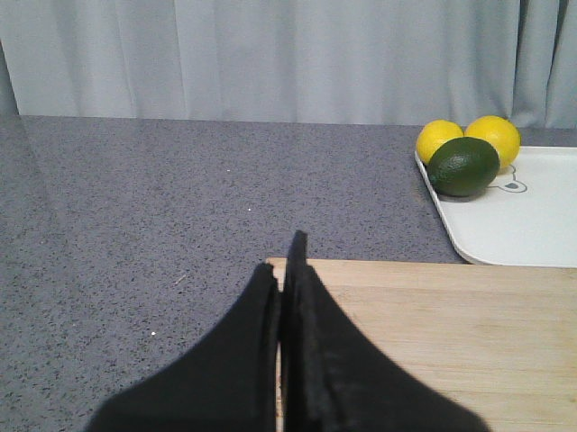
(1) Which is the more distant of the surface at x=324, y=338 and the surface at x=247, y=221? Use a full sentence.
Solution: Between the surface at x=247, y=221 and the surface at x=324, y=338, the one that lies farther from the camera is the surface at x=247, y=221.
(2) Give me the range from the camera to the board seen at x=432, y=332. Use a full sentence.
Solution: Judging by eye, the board seen at x=432, y=332 is 33 cm from the camera.
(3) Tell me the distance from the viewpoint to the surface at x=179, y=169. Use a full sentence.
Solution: The estimated depth of the surface at x=179, y=169 from the camera is 60 cm.
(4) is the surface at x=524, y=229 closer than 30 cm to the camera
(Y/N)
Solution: N.
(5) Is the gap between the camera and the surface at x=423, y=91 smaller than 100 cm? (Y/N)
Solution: Y.
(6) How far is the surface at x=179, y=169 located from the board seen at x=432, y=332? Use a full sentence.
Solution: Between the surface at x=179, y=169 and the board seen at x=432, y=332, the distance is 40 cm.
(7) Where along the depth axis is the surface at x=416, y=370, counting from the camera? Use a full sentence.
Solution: Relative to the camera, the surface at x=416, y=370 sits at a depth of 30 cm.
